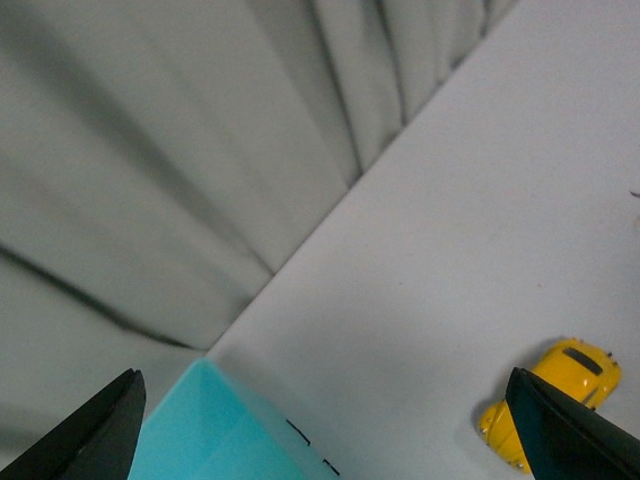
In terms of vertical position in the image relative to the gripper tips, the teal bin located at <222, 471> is further down.
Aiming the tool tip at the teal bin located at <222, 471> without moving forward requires 61 millimetres to the left and 302 millimetres down.
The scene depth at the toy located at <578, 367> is 298 millimetres.
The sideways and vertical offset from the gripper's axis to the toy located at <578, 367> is 191 millimetres to the right and 131 millimetres down.
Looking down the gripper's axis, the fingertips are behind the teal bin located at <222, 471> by 199 millimetres.
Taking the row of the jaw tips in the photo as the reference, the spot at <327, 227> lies above it.
